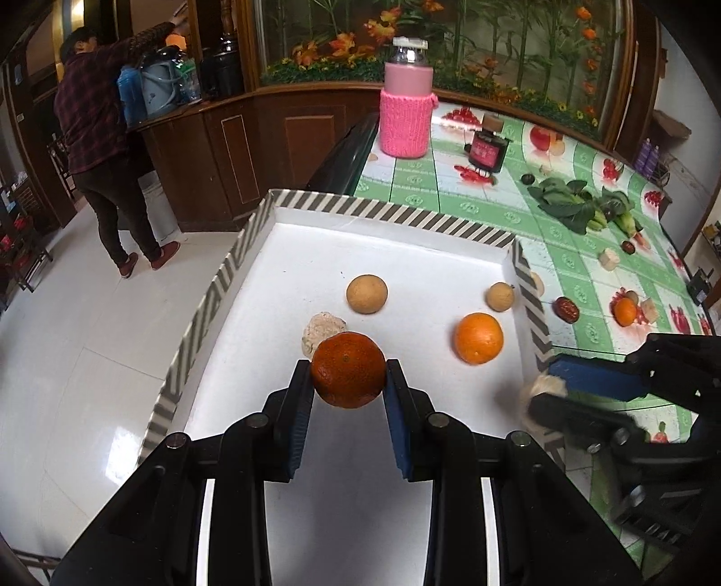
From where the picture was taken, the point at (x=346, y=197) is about 22.0 cm away.
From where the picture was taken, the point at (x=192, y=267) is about 127.3 cm away.
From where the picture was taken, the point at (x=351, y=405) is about 10.5 cm away.
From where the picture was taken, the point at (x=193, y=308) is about 111.7 cm away.
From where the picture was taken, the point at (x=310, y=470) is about 12.9 cm away.
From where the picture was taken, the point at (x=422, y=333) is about 18.5 cm away.
